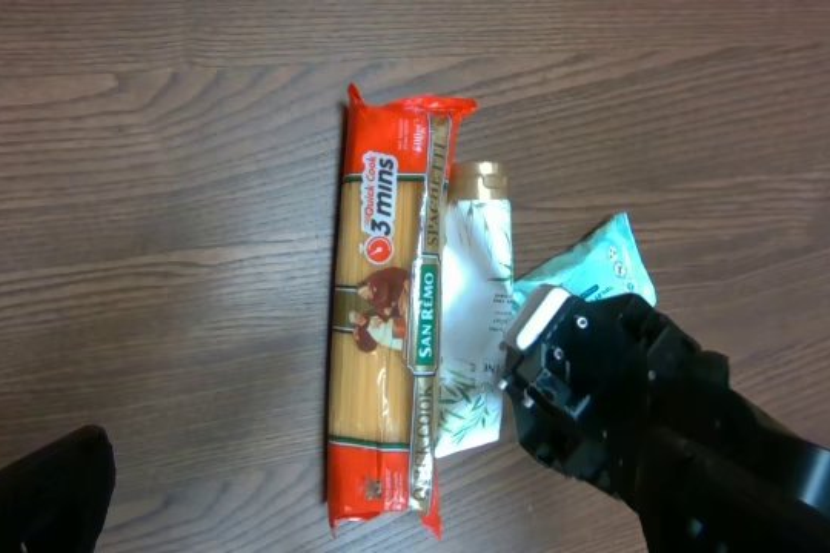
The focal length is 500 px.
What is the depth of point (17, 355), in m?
0.316
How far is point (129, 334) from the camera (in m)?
0.332
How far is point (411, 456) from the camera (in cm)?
33.5
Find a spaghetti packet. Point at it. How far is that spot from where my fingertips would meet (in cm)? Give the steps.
Where the fingertips would meet: at (361, 454), depth ≈ 9.5 cm
Spaghetti packet: at (403, 131), depth ≈ 33.5 cm
Forward = object depth - fingertip depth = 33.5 - 9.5 = 24.0 cm
Right of the fingertips ≈ 2.6 cm
Down from the fingertips ≈ -13.2 cm
Total distance = sqrt(forward^2 + right^2 + down^2) = sqrt(24.0^2 + 2.6^2 + (-13.2)^2) = 27.5 cm
